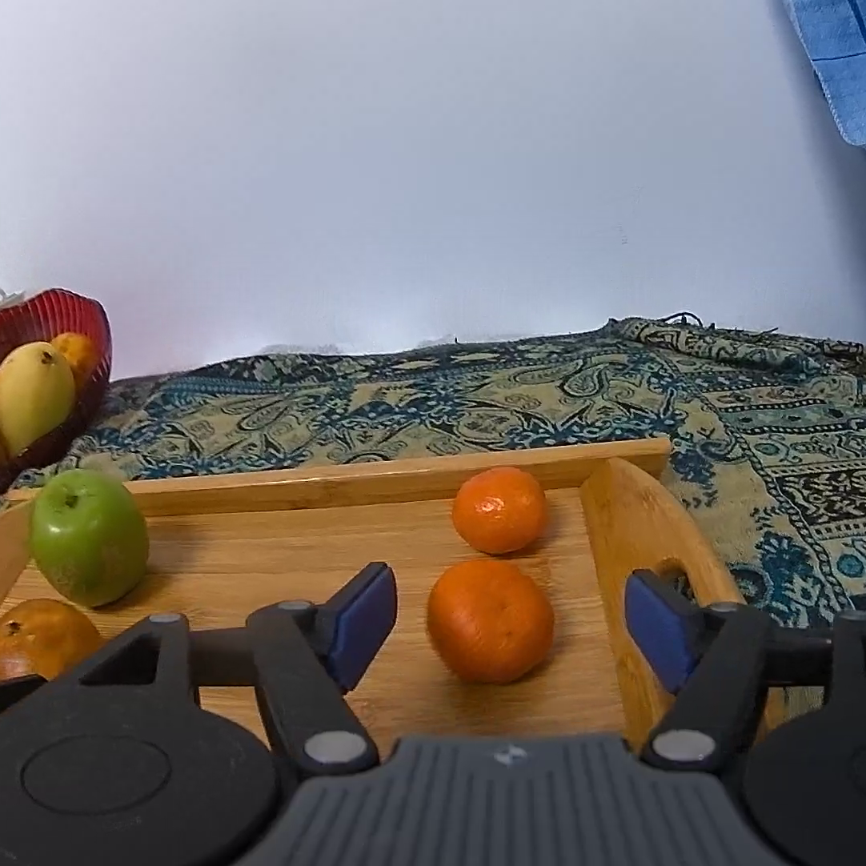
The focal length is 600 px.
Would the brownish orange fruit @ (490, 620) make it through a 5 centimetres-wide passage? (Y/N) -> Y
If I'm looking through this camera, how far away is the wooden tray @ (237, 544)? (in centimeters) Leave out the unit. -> 25.3
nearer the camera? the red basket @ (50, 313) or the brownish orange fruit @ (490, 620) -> brownish orange fruit
